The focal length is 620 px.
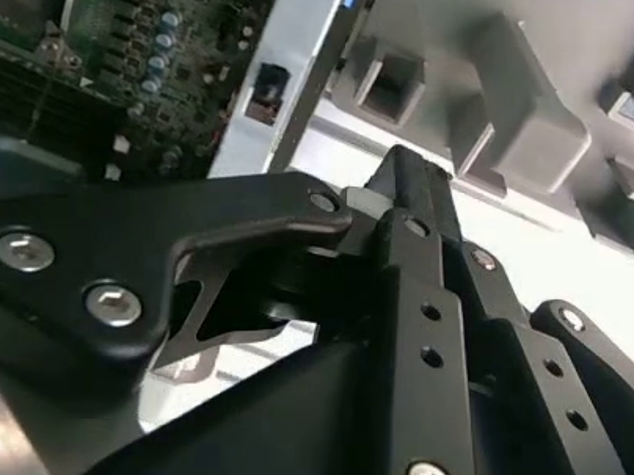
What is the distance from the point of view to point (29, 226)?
0.079 metres

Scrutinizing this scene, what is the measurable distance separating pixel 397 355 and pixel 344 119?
0.306 meters

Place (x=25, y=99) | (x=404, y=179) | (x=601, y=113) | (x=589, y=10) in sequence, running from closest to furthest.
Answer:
(x=404, y=179), (x=589, y=10), (x=601, y=113), (x=25, y=99)

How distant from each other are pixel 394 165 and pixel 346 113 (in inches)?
8.73

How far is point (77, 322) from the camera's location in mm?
69

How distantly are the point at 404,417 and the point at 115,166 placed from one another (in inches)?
13.28

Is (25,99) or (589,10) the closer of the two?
(589,10)

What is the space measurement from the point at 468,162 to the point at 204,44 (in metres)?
0.158

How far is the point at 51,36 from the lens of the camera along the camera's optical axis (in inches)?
13.54

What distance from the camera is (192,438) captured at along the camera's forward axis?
0.217 feet

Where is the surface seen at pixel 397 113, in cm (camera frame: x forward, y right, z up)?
(32.7, 4.3, 6.6)

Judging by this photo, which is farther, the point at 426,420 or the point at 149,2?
the point at 149,2

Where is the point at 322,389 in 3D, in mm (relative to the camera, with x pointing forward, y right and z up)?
(79, 1, -19)

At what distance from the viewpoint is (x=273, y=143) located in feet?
0.664

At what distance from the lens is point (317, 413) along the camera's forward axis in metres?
0.076

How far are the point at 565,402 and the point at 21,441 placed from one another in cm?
6.7

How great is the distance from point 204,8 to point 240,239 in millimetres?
269

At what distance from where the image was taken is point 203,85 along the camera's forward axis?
1.165 feet

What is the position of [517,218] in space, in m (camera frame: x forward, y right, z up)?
(0.399, 0.132, 0.012)

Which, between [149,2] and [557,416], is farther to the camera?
[149,2]

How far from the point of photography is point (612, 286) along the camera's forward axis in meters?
0.420

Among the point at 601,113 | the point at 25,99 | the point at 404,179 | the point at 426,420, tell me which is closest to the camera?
the point at 426,420

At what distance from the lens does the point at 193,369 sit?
272 millimetres
